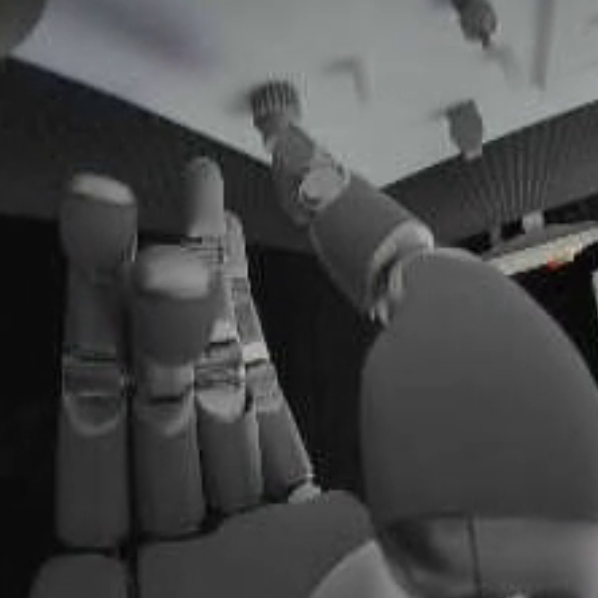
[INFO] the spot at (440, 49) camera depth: 139 millimeters.
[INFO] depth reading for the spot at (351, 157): 229 millimeters.
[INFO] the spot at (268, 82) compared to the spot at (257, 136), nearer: The spot at (268, 82).
